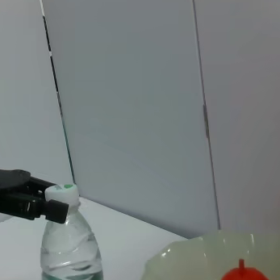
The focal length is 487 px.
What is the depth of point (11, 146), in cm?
98.8
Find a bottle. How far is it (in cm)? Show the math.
Location: (73, 273)
Opposite edges: (40, 266), (100, 259)
Span in pixels = sqrt((100 - 40)**2 + (266 - 259)**2) = 60 px
Physical span ~ 5.7 cm
Depth = focal length * physical span / span in pixels = 487 * 5.7 / 60 = 46.3 cm
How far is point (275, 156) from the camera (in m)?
0.59
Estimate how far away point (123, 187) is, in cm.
90.3
